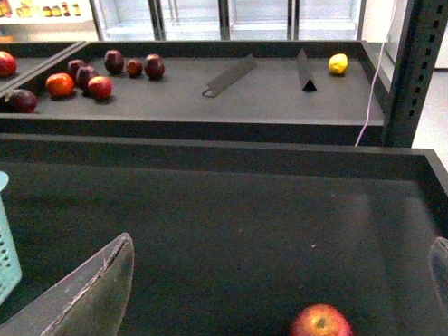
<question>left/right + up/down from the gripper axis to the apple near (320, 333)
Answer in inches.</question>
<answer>Right 2.9 inches / down 12.5 inches.</answer>
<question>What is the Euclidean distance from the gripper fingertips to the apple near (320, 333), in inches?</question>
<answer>Around 15.0 inches.</answer>
